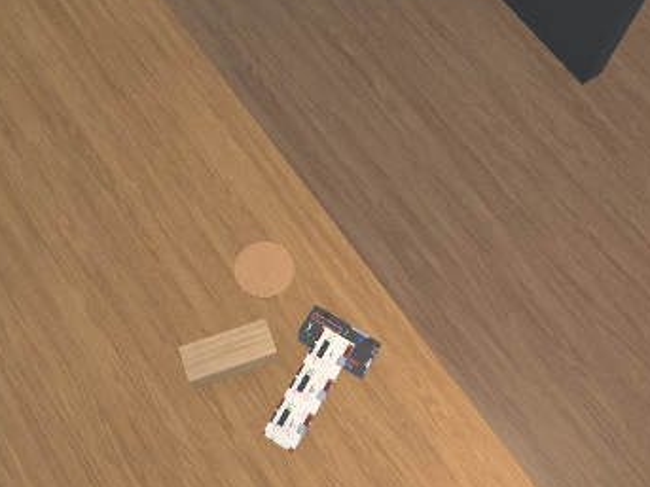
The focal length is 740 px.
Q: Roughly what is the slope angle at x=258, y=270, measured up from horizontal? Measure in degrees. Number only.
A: 0
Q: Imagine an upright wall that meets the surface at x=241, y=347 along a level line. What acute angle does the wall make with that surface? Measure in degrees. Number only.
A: 90
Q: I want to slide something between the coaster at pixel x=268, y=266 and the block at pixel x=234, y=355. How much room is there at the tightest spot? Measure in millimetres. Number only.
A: 49
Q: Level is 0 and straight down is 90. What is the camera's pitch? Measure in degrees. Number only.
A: 66
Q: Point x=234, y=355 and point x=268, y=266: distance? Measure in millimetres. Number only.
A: 173
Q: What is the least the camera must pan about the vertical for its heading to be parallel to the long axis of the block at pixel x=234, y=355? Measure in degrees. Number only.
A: 67
